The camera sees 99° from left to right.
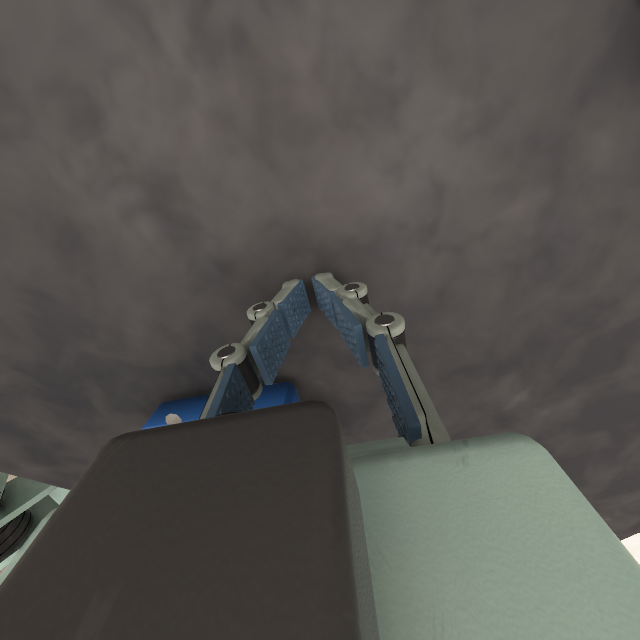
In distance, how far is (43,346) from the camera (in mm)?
201

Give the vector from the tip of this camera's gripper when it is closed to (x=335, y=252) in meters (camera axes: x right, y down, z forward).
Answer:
(0.015, -0.033, 0.003)

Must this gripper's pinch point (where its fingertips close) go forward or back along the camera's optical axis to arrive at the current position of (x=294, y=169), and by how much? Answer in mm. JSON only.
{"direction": "back", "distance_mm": 20}

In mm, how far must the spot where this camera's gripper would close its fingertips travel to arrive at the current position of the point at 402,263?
66

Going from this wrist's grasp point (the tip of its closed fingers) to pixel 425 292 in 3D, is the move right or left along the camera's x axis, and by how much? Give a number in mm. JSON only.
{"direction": "right", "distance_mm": 79}

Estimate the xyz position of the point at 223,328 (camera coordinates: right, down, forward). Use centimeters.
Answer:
(-7.0, 0.6, 19.9)

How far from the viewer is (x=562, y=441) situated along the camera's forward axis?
0.27 m

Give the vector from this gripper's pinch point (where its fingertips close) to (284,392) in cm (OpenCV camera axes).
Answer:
(-2.1, 6.4, 3.1)

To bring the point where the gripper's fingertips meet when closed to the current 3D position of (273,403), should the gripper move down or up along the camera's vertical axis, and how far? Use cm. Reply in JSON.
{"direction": "down", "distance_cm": 6.9}

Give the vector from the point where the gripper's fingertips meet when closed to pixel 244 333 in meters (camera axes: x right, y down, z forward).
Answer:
(-0.050, 0.020, 0.030)

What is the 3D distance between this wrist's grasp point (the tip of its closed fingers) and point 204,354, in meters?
0.10

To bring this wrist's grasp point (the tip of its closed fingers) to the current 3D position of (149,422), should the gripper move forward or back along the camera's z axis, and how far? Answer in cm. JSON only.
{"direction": "forward", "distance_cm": 3.5}

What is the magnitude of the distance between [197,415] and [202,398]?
0.02 meters

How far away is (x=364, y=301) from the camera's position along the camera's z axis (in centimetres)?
14.6

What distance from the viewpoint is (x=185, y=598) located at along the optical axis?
0.064 feet

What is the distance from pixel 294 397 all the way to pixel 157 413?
110 mm

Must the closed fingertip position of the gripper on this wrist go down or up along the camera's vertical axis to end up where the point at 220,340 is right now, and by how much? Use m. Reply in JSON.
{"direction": "down", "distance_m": 0.025}

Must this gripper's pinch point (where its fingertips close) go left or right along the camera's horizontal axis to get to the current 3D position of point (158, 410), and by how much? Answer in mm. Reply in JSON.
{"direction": "left", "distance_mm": 123}

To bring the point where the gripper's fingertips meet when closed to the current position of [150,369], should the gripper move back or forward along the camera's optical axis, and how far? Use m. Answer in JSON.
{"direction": "forward", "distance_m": 0.043}
